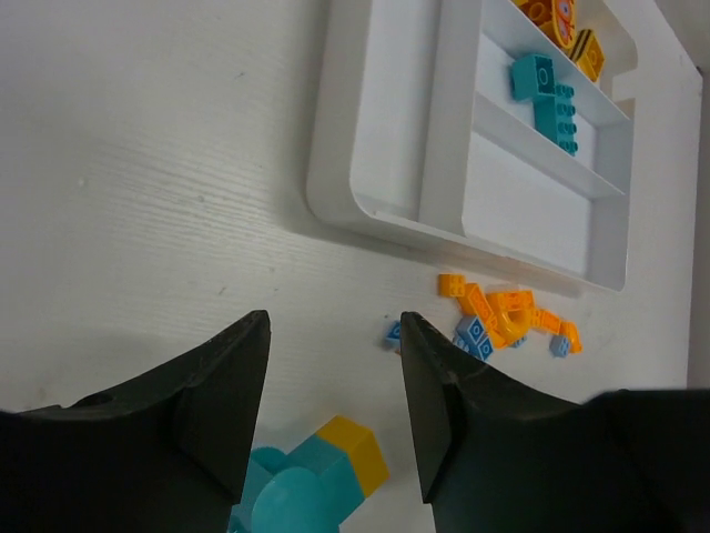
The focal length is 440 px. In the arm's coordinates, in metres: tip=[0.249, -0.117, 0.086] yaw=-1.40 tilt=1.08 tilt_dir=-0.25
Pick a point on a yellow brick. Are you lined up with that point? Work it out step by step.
Yellow brick: pixel (341, 432)
Where the gripper would land if lowered straight down: (240, 312)
Gap right in the image ≈ 0.054 m
Gap up in the image ≈ -0.067 m
Image right, in the arm's axes = (cos(yaw), sin(yaw)) = (cos(-1.40), sin(-1.40)) = (0.170, -0.985)
Image up, in the arm's axes = (-sin(yaw), cos(yaw)) = (0.985, 0.170)
Move = gap right × image right + gap up × image up = 0.054 × (0.170, -0.985) + (-0.067) × (0.985, 0.170) = (-0.057, -0.065) m
Target = tip + move = (0.249, -0.117) + (-0.057, -0.065) = (0.192, -0.182) m
Distance to move = √((-0.057)² + (-0.065)²) = 0.086 m
Lined up (within 0.02 m)? 0.086 ≥ 0.02, so no
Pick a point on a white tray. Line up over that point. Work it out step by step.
White tray: pixel (429, 161)
Where the gripper would land if lowered straight down: (240, 312)
Gap right in the image ≈ 0.128 m
Gap up in the image ≈ 0.098 m
Image right, in the arm's axes = (cos(yaw), sin(yaw)) = (cos(-1.40), sin(-1.40)) = (0.170, -0.985)
Image up, in the arm's axes = (-sin(yaw), cos(yaw)) = (0.985, 0.170)
Move = gap right × image right + gap up × image up = 0.128 × (0.170, -0.985) + 0.098 × (0.985, 0.170) = (0.118, -0.109) m
Target = tip + move = (0.249, -0.117) + (0.118, -0.109) = (0.367, -0.226) m
Distance to move = √(0.118² + (-0.109)²) = 0.161 m
Lined up before the move (within 0.02 m)? 0.161 ≥ 0.02, so no
